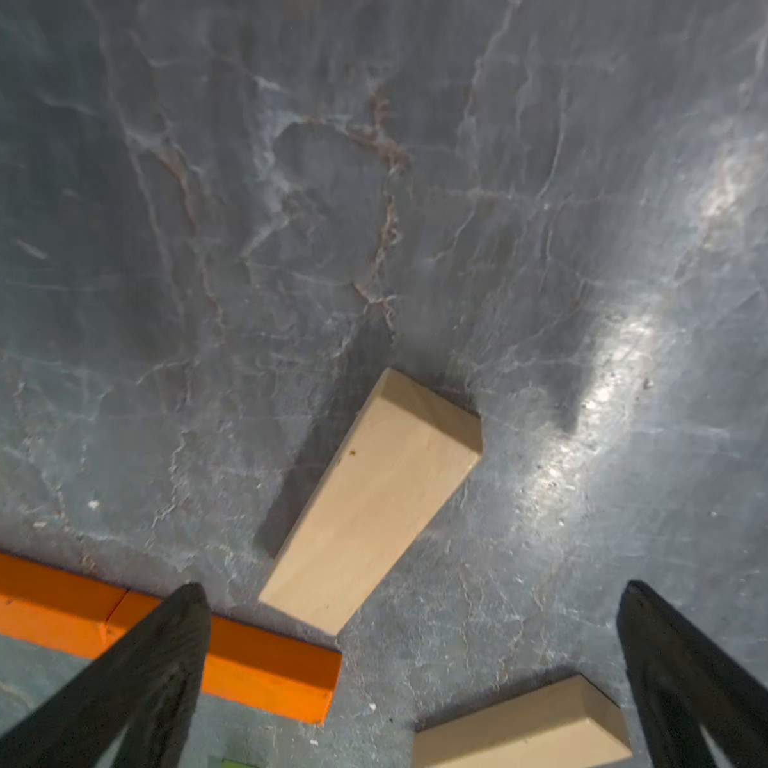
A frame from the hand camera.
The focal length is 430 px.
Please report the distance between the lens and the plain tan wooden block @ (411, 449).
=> roughly 10.8 cm
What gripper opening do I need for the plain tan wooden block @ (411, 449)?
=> roughly 3.0 cm
